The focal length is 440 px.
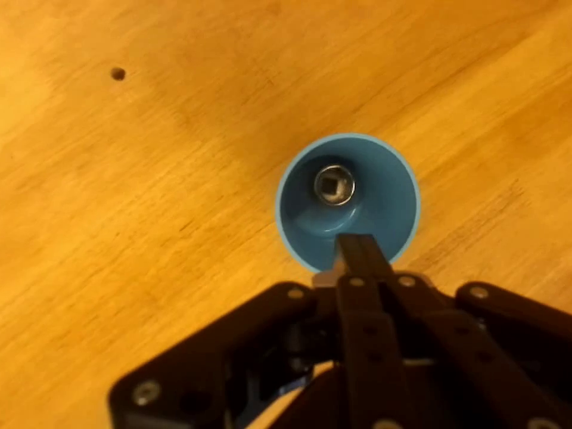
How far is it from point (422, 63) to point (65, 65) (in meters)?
0.241

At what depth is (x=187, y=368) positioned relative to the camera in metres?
0.090

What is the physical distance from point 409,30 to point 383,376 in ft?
0.911

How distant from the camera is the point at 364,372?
8.3 cm

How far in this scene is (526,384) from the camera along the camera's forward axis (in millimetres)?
78

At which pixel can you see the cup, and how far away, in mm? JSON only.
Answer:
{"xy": [394, 196], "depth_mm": 262}

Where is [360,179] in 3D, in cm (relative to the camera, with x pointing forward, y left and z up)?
(30.5, -5.2, 2.4)

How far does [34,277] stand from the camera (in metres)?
0.305

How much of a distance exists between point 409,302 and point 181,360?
0.061 metres

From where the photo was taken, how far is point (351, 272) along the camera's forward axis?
0.444 feet

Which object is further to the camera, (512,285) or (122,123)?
(512,285)

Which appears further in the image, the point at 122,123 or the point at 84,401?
the point at 84,401

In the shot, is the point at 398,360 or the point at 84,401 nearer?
the point at 398,360

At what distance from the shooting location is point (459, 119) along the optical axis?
0.311 m

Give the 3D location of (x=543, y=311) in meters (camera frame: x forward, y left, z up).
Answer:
(0.113, -0.066, -0.025)

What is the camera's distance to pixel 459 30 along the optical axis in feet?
0.993

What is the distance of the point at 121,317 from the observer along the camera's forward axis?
312 mm

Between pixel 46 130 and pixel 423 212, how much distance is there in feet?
0.880
